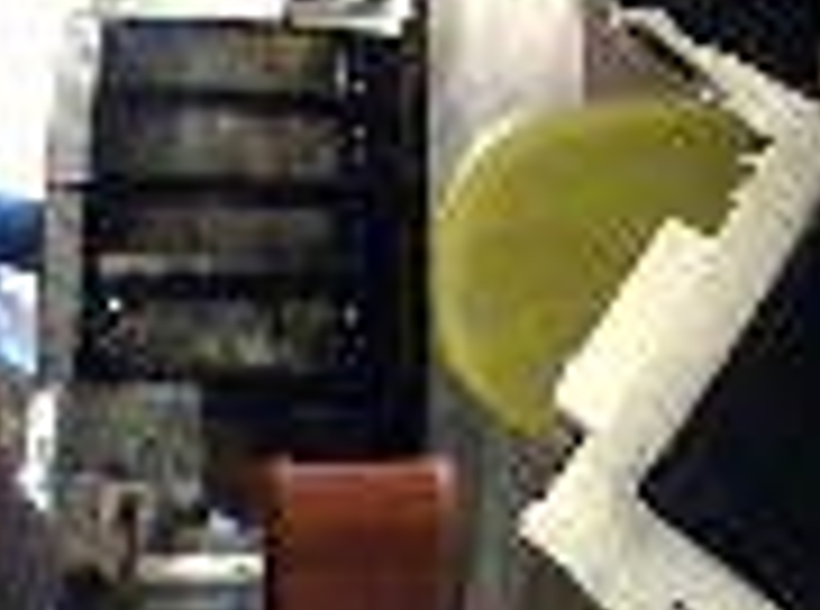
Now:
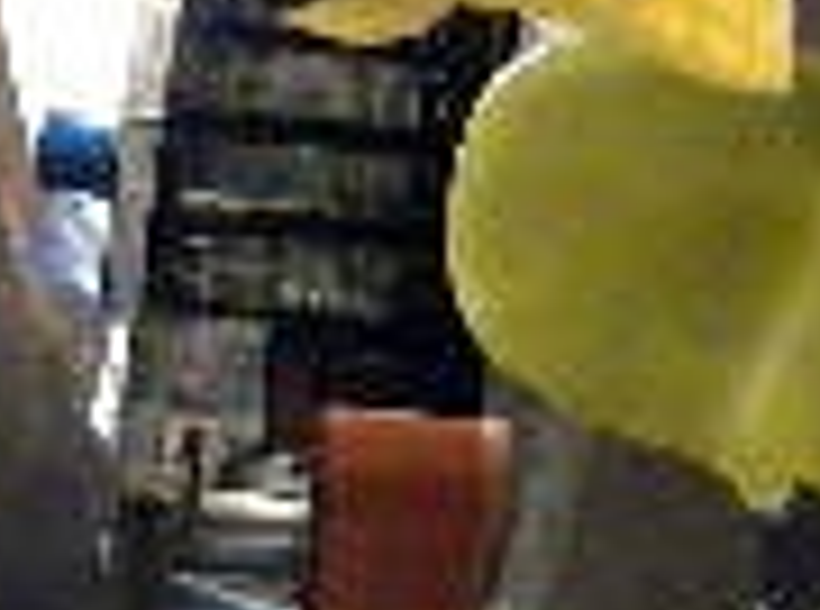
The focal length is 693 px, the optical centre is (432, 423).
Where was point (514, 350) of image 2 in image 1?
[507, 397]
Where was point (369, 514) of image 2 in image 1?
[327, 564]
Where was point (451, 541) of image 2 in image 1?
[412, 584]
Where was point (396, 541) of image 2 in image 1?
[358, 589]
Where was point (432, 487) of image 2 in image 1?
[390, 531]
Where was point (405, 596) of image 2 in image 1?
out of view
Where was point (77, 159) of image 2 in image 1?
out of view
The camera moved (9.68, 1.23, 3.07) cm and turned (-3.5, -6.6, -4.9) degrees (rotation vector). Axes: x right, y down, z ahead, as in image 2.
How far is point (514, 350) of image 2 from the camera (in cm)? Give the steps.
Match in image 1: (507, 397)
Lens distortion: small
Corrected for the turn = (507, 397) rotated by (3.5, 6.6, 4.9) degrees = (593, 364)
Parallax in x = 593 - 514 = 79 px
Pixels from centre = 593 - 432 = 161 px
Depth = (focal length · move right - pixels from centre · move ahead) / parallax = (693 · 9.68 - 161 · 3.07) / 79 = (6708.24 - 494.27) / 79 = 6213.97 / 79 = 78.7 cm
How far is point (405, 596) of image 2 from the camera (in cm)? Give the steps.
Match in image 1: out of view, so can't triangulate
Estimated depth ≈ 299.8 cm
